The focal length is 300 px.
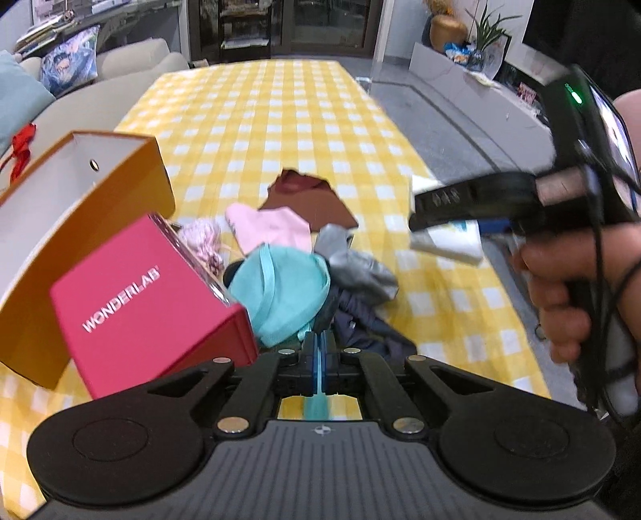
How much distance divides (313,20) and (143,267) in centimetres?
292.2

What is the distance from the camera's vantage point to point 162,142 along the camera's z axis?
477 millimetres

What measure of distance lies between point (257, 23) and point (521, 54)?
2075 mm

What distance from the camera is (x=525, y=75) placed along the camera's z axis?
132.8cm

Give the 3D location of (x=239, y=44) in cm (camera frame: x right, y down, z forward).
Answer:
(-66.7, -182.4, 187.3)

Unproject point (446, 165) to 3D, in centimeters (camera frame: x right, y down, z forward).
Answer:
(58.5, -47.5, 125.5)

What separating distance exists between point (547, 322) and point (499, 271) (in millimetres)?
903

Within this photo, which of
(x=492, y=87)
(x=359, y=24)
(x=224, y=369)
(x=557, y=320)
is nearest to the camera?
(x=224, y=369)

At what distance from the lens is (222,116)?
544 mm

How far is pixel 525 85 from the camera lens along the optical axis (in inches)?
53.34

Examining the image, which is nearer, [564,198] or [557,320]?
[564,198]

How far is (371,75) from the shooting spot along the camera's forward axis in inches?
77.72

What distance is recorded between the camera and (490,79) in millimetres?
1535

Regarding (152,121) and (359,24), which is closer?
(152,121)

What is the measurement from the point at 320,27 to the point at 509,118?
191.2 centimetres

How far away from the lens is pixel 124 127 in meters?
0.518

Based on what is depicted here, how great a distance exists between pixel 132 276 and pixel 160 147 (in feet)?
1.332

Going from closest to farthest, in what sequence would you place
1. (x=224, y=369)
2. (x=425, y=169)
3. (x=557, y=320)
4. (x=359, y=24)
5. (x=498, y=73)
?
(x=224, y=369)
(x=557, y=320)
(x=425, y=169)
(x=498, y=73)
(x=359, y=24)

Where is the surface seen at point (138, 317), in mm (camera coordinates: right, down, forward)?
(-115, 31, 160)

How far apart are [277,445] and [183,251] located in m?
0.172

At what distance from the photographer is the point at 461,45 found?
168.9 cm

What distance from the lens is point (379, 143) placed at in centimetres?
51.9

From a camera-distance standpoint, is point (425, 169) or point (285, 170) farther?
point (425, 169)
